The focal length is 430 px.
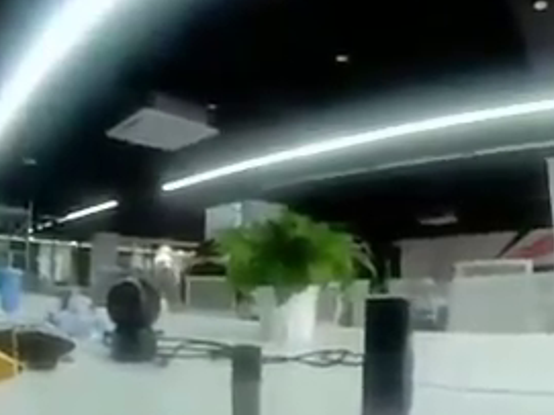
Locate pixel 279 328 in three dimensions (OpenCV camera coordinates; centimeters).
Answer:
(0.3, 28.6, 100.4)

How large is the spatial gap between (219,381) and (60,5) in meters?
2.905

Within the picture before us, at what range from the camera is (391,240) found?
5217mm

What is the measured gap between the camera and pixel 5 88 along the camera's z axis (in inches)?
131.88

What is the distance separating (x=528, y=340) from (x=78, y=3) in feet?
10.007

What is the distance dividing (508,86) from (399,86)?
3.188 feet

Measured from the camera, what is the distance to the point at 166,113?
3.949m

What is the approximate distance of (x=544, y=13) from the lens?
2.349 metres

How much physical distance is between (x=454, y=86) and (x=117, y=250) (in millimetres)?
4367

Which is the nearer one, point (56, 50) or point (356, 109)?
point (56, 50)

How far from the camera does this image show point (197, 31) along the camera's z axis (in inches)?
117.29

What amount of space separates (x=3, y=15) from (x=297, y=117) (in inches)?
112.66

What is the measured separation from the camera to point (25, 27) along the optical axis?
263.4 cm

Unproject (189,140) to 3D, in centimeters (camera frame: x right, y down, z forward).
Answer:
(-94.3, -72.8, 455.7)

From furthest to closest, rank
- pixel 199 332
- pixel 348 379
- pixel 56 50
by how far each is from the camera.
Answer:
pixel 56 50 → pixel 199 332 → pixel 348 379

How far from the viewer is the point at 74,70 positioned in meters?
3.362

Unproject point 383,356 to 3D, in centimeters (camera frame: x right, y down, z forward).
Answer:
(6.5, 9.2, 25.1)

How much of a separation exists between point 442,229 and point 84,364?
4.928 metres

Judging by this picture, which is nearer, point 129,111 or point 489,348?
point 489,348

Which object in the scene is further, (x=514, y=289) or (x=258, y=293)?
(x=514, y=289)

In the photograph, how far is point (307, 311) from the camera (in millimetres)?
1027

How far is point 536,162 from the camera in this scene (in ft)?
14.375

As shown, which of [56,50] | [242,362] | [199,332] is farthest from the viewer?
[56,50]
